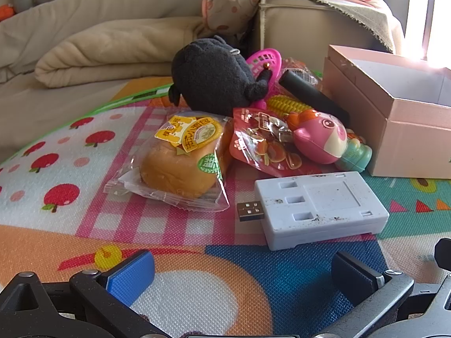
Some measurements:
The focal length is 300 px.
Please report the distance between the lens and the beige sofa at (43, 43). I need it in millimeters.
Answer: Roughly 884 millimeters
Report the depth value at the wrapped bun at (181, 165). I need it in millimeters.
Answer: Roughly 183 millimeters
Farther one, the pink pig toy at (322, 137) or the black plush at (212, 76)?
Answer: The black plush
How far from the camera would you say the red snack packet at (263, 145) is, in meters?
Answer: Roughly 0.210 meters
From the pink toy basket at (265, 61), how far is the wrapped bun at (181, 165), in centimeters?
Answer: Roughly 18.9 centimeters
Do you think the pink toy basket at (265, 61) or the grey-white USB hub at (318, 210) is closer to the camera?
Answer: The grey-white USB hub
